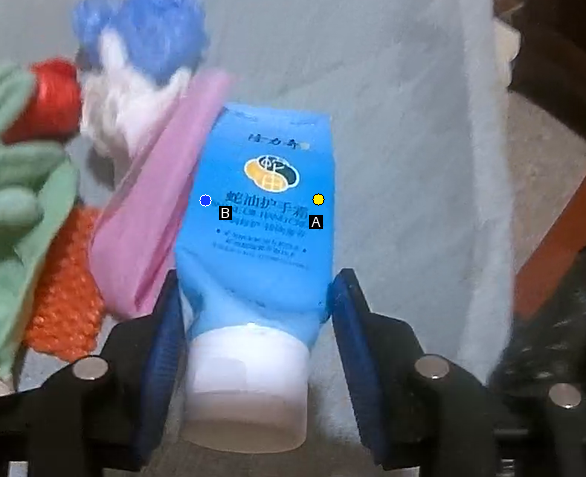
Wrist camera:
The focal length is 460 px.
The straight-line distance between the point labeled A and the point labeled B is 3.6 centimeters.
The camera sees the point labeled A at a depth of 14.5 centimeters.
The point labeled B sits 13.3 centimeters from the camera.
